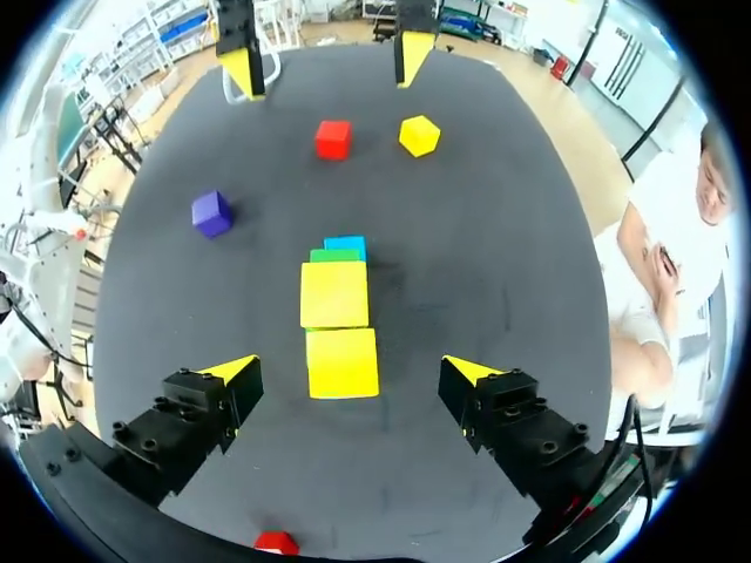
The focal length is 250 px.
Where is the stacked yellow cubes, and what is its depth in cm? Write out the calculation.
Location: (335, 292)
Endpoints: (306, 332), (368, 326)
Size in pixels = sqrt((368 - 306)**2 + (332 - 326)**2) = 62 px
Actual size ~ 2.8 cm
Depth = focal length * actual size / size in pixels = 250 * 2.8 / 62 = 11.3 cm
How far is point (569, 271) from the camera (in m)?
0.206
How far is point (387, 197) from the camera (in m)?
0.230
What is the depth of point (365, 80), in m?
0.299
